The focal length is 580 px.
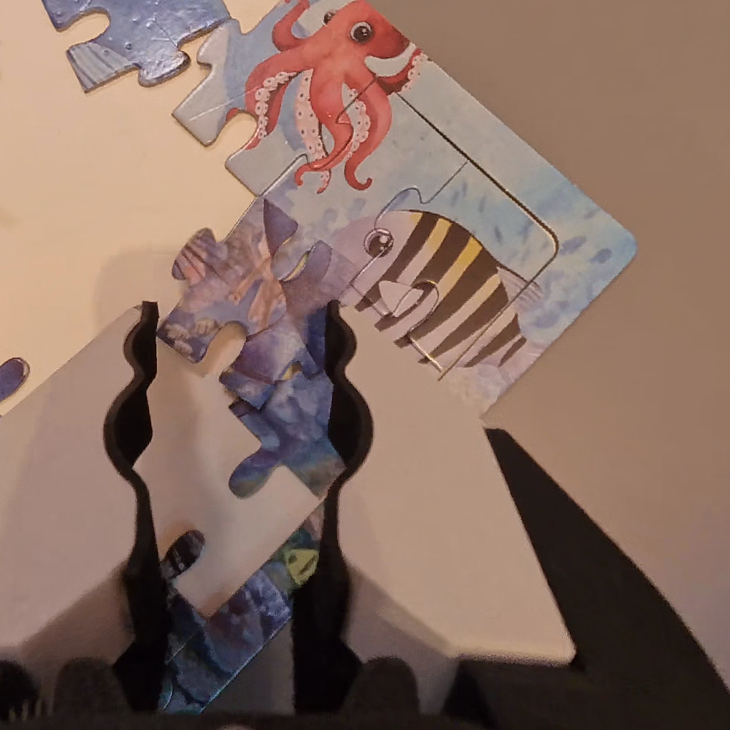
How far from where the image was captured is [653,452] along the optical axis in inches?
6.81

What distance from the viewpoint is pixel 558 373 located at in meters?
0.170

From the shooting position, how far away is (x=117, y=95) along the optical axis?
0.153 m

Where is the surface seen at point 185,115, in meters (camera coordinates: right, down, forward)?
(-0.052, -0.070, 0.155)

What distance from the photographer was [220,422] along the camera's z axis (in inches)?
6.03

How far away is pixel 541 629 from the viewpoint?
70 mm

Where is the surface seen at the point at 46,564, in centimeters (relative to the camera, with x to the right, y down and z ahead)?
(-3.9, 2.4, 6.3)

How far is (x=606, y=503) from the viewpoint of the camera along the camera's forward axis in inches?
6.70

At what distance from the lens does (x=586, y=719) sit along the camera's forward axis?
63 millimetres

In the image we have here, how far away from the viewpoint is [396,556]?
7.5cm

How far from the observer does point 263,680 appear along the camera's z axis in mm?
152
